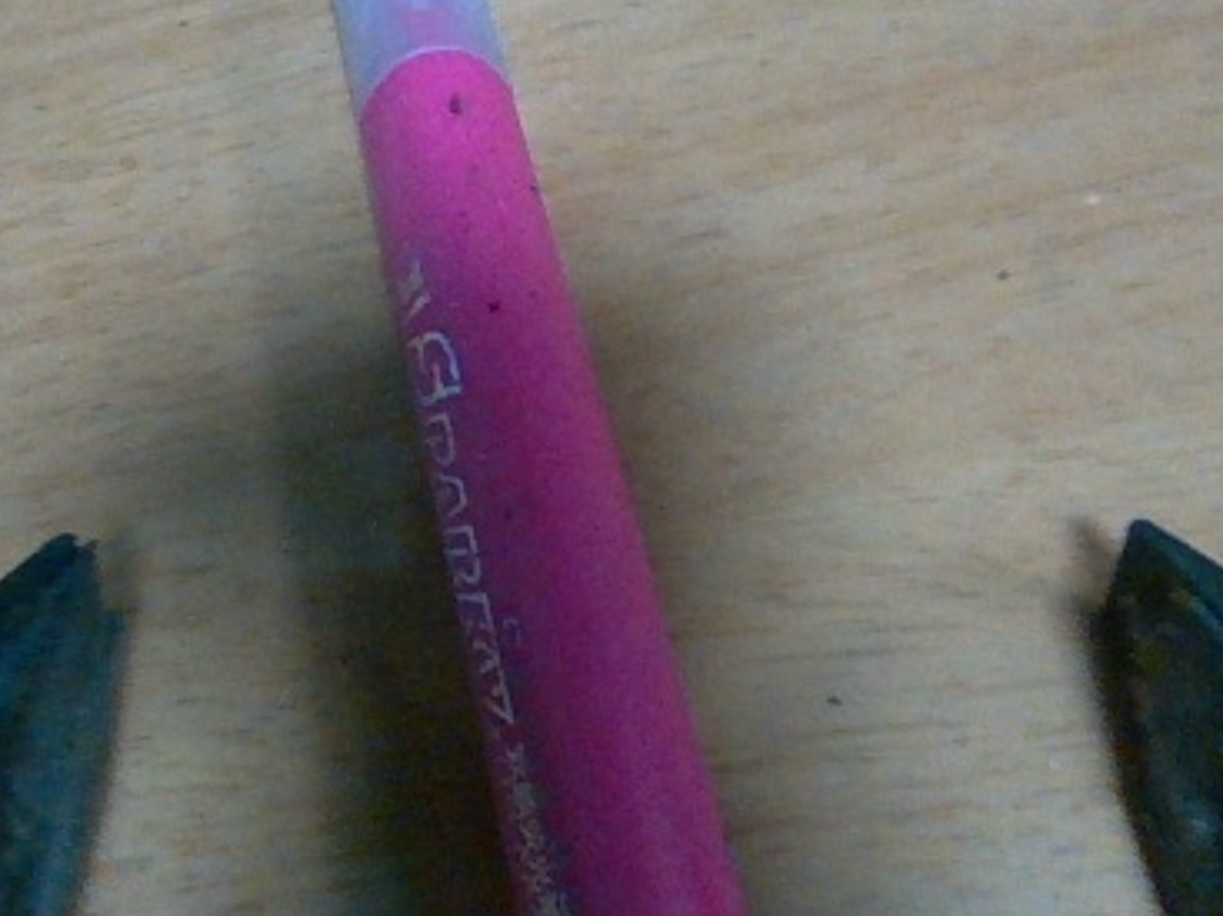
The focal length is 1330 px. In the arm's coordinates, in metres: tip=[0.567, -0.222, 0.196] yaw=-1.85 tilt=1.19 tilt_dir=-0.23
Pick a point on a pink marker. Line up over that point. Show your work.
Pink marker: pixel (511, 511)
Spot straight below the gripper: (575, 612)
Offset right in the image ≈ -0.004 m
Offset up in the image ≈ 0.006 m
Image right, in the arm's axes = (cos(yaw), sin(yaw)) = (cos(-1.85), sin(-1.85)) = (-0.276, -0.961)
Image up, in the arm's axes = (-sin(yaw), cos(yaw)) = (0.961, -0.276)
Move = offset right × image right + offset up × image up = -0.004 × (-0.276, -0.961) + 0.006 × (0.961, -0.276) = (0.007, 0.002) m
New position = tip + move = (0.567, -0.222) + (0.007, 0.002) = (0.574, -0.220) m
Length of the move = √(0.007² + 0.002²) = 0.007 m
Lined up before moving (within 0.02 m)? 0.007 < 0.02, so yes
